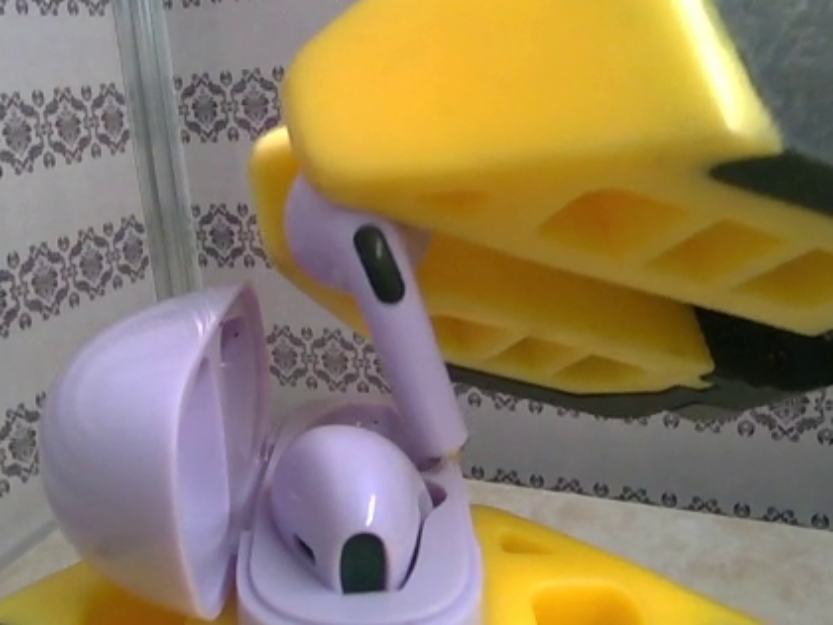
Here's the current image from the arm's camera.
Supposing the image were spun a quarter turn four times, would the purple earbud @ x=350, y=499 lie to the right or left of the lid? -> right
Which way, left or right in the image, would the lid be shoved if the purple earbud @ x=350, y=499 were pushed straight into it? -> left
